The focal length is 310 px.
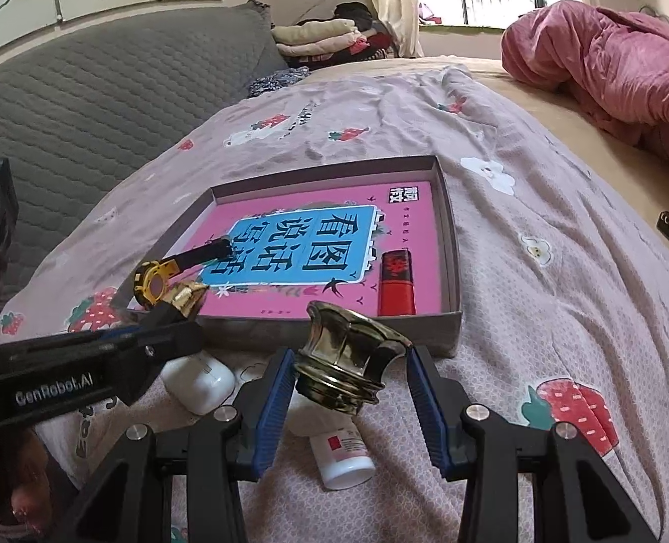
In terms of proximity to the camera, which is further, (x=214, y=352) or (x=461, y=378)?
(x=214, y=352)

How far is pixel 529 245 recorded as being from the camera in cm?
22.8

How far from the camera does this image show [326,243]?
278 mm

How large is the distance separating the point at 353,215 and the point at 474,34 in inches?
113.86

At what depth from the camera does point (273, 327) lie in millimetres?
185

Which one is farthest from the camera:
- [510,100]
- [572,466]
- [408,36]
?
[408,36]

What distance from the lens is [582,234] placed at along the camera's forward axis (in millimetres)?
212

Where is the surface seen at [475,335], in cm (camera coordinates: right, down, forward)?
(8.8, 4.0, 17.5)

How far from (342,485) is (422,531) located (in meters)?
0.05

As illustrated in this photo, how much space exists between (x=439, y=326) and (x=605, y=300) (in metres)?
0.15

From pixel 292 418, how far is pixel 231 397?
7.2 cm

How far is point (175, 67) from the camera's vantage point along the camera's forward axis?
0.84m

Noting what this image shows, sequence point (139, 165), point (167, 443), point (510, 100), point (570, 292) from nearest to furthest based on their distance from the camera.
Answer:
point (167, 443) → point (570, 292) → point (510, 100) → point (139, 165)

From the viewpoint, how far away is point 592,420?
0.11 metres

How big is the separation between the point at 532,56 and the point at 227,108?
37.54 inches

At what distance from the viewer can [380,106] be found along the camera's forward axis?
563 millimetres

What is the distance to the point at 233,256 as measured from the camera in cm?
30.0

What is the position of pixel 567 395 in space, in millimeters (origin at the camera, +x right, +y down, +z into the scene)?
(135, 73, 130)

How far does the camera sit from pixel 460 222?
265 mm

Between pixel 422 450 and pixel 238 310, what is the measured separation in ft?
0.56

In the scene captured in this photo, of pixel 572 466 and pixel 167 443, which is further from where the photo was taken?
pixel 167 443

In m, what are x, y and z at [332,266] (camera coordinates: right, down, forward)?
(-0.001, -0.004, 0.252)
